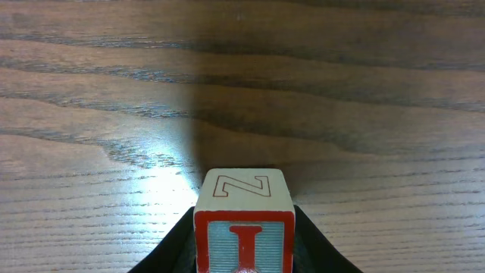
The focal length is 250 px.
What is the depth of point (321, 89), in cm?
9.3
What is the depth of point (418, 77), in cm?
9.1
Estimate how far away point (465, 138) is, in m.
0.099
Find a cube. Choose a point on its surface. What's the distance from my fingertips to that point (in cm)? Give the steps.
Where the fingertips would meet: at (239, 225), depth ≈ 9.5 cm
Cube: at (245, 211), depth ≈ 7.2 cm
Ahead = object depth - fingertip depth = 7.2 - 9.5 = -2.3 cm
Right of the fingertips ≈ 0.2 cm
Down from the fingertips ≈ -1.3 cm
Distance = sqrt(ahead^2 + right^2 + down^2) = sqrt((-2.3)^2 + 0.2^2 + (-1.3)^2) = 2.6 cm
